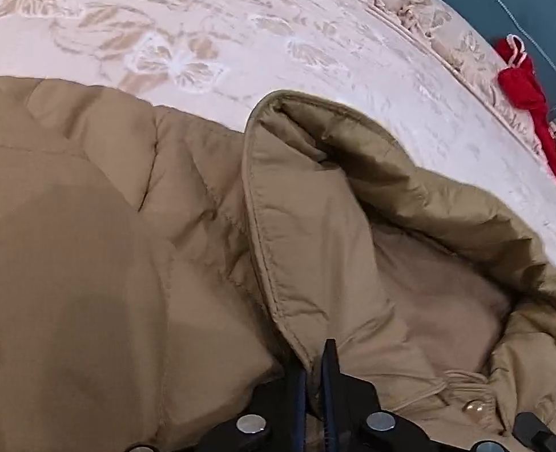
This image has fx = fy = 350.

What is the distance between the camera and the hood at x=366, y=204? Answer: 16.8 cm
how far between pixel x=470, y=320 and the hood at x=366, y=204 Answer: 10.5 cm
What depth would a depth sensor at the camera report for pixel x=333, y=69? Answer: 33.5 cm
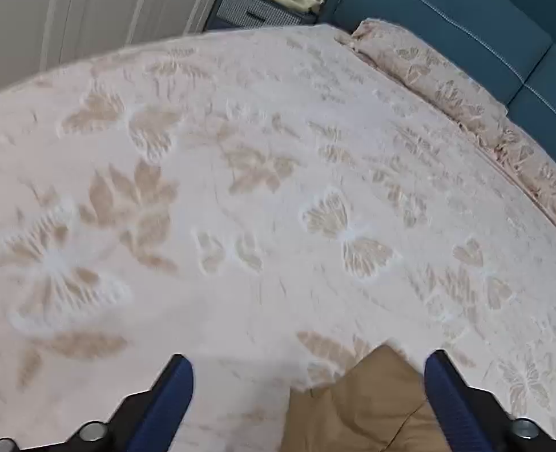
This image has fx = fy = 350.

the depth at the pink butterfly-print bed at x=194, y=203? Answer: 32.4 cm
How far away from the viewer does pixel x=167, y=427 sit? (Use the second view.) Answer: 8.3 cm
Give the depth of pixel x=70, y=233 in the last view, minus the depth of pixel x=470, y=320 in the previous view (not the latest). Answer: 5.2 cm
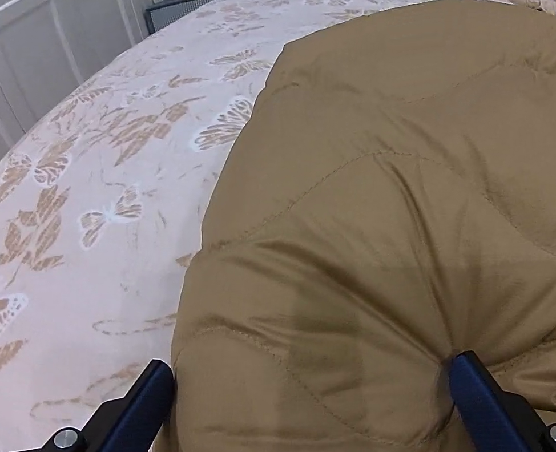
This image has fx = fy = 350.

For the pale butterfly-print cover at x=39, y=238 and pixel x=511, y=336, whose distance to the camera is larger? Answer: The pale butterfly-print cover at x=39, y=238
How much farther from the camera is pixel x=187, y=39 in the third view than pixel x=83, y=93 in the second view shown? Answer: 26.3 cm
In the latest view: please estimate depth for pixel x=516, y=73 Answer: 11.9 cm
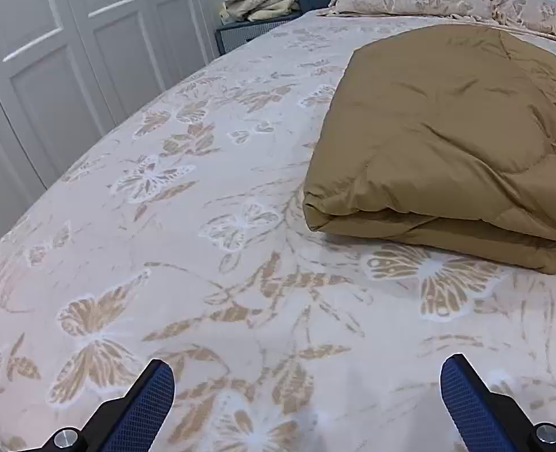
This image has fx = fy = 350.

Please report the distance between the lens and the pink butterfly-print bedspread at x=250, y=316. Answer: 24.4 cm
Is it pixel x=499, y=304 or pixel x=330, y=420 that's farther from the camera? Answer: Pixel x=499, y=304
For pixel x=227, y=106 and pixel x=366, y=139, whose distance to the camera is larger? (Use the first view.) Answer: Pixel x=227, y=106
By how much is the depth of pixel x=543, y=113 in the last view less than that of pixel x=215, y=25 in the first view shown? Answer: 4.9 cm
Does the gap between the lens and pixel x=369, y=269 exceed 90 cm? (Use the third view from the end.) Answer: Nope
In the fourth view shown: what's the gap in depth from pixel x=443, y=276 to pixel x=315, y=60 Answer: 49.3 cm
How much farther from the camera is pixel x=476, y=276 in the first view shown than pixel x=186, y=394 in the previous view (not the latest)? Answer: 10.8 cm
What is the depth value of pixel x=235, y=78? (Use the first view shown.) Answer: 23.1 cm
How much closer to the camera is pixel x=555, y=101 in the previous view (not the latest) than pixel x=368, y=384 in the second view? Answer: 12.3 cm
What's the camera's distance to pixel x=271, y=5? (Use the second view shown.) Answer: 137.5 cm
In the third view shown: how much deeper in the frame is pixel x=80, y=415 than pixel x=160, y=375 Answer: 5.9 cm
